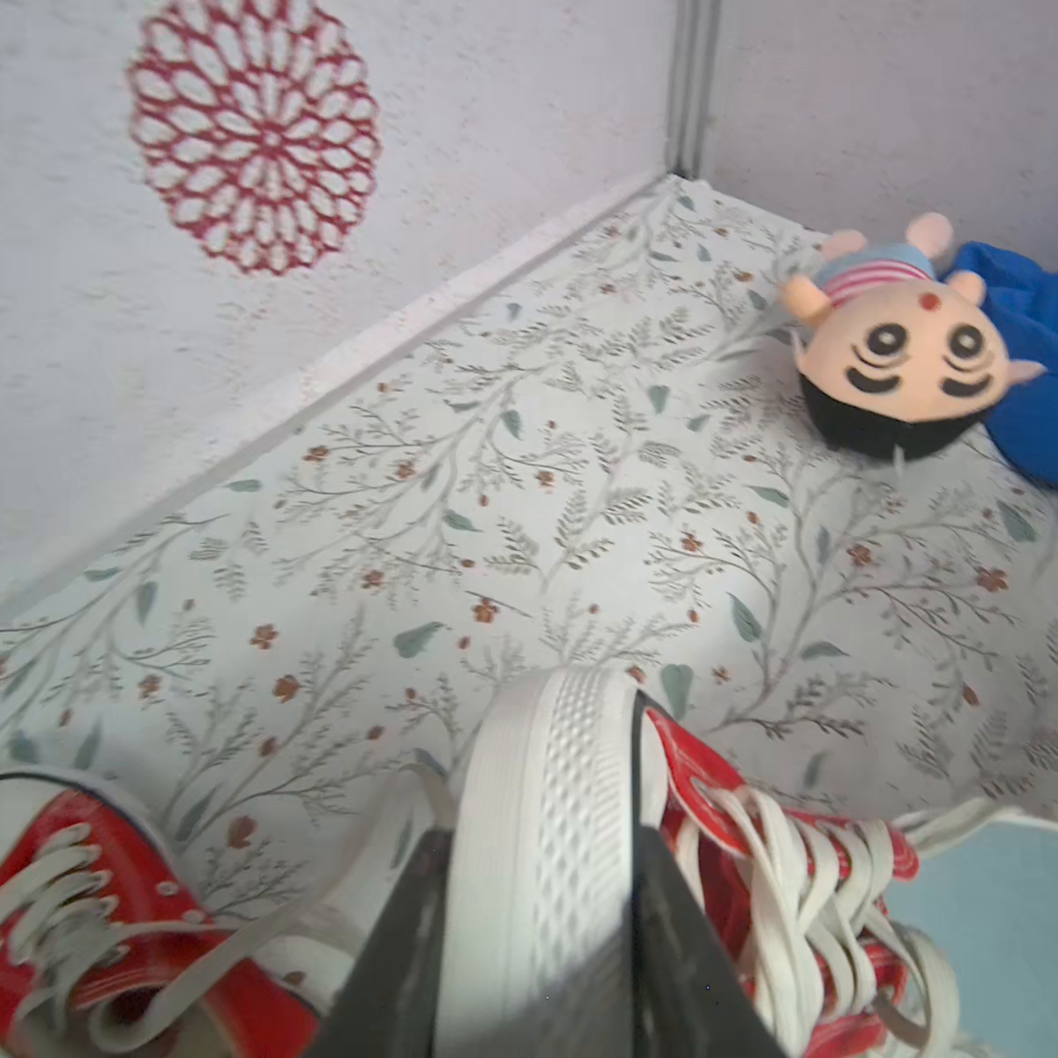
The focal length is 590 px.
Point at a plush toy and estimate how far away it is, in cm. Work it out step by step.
Position in the image: (905, 365)
Edge pixels: (804, 396), (981, 280)
Apparent span = sqrt((981 - 804)^2 + (396 - 280)^2) = 212 px
Physical span: about 14.2 cm
Distance from the camera = focal length * physical span / apparent span = 590 * 14.2 / 212 = 39.5 cm
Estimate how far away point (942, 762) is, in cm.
30.5
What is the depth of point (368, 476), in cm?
44.3
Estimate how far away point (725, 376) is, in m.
0.47
